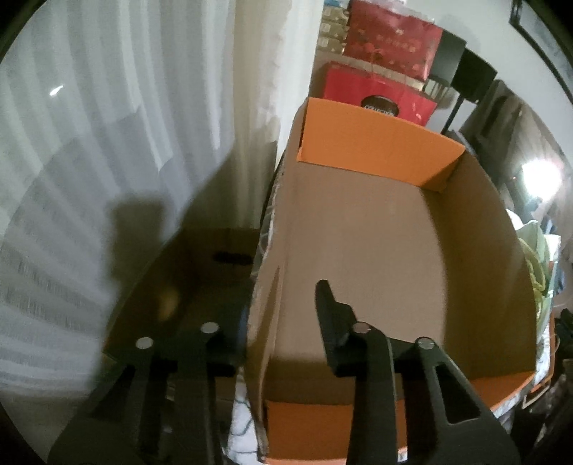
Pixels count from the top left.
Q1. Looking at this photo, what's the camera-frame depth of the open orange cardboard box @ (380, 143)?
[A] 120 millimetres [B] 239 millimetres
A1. [B]

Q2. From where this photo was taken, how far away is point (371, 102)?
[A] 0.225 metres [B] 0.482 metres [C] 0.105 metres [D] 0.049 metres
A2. [B]

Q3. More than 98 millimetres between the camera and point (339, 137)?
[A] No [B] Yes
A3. [B]

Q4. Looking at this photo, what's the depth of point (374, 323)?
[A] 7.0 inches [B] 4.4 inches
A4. [A]

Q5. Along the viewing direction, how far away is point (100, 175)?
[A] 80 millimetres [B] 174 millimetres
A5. [B]

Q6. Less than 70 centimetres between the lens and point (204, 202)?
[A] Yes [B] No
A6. [A]

